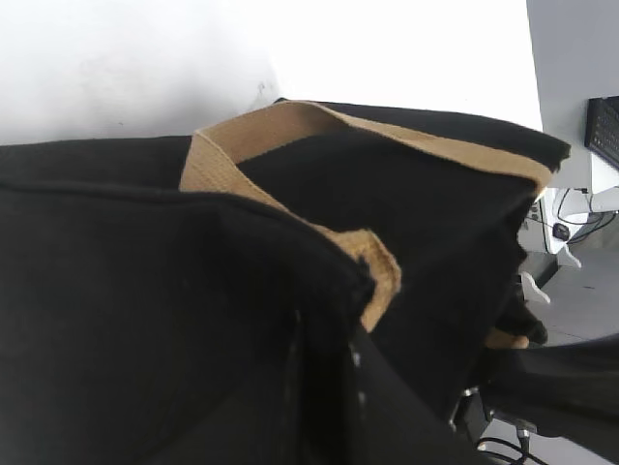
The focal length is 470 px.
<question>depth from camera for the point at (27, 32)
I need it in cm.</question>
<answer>approx. 24.6 centimetres</answer>
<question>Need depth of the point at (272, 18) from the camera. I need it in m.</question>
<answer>approx. 0.334 metres</answer>
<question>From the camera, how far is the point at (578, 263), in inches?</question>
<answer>approx. 59.9 inches</answer>
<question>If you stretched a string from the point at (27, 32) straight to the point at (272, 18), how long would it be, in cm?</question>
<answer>approx. 15.4 centimetres</answer>
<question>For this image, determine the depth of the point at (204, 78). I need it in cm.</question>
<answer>approx. 30.7 centimetres</answer>
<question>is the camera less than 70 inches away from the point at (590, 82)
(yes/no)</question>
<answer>yes</answer>
